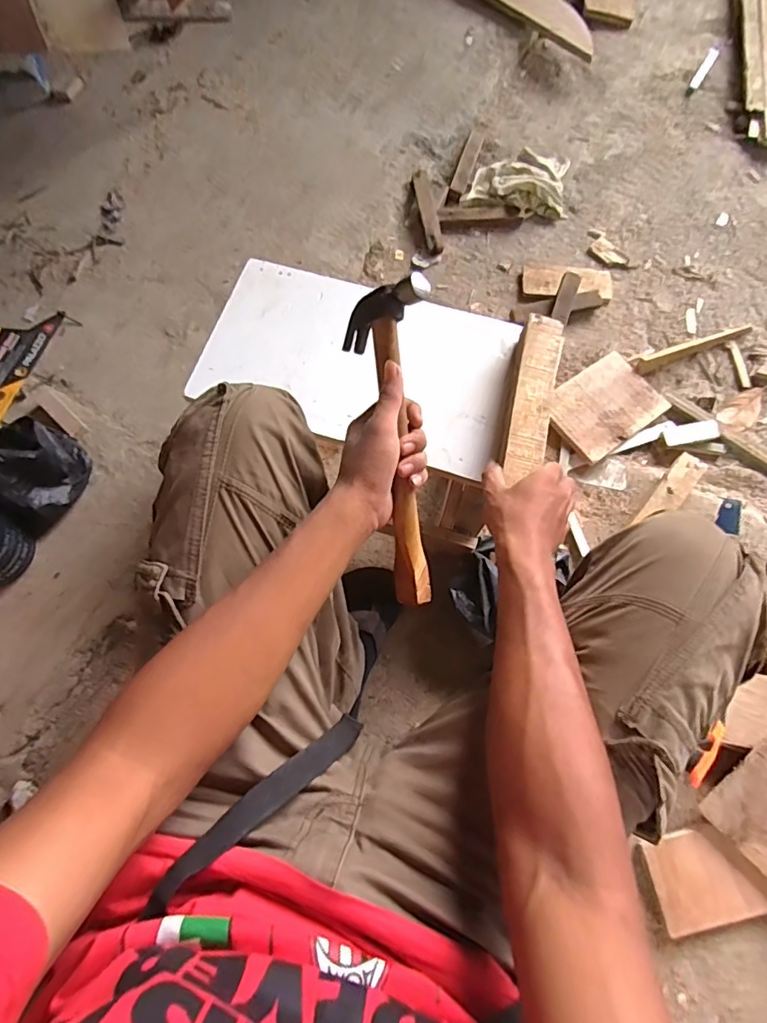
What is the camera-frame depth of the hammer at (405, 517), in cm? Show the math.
Edge pixels: (401, 279), (403, 606)
Physical span across the line of sight ~ 29.7 cm
Span in the image = sqrt((403 - 401)**2 + (606 - 279)**2) = 327 px
Focal length ~ 520 px
Distance from the camera = focal length * physical span / span in the image = 520 * 29.7 / 327 = 47.2 cm
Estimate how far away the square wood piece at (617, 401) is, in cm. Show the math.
Edge pixels: (561, 438), (643, 378)
Physical span across the line of sight ~ 17.7 cm
Span in the image = sqrt((643 - 561)**2 + (438 - 378)**2) = 102 px
Distance from the camera = focal length * physical span / span in the image = 520 * 17.7 / 102 = 90.2 cm
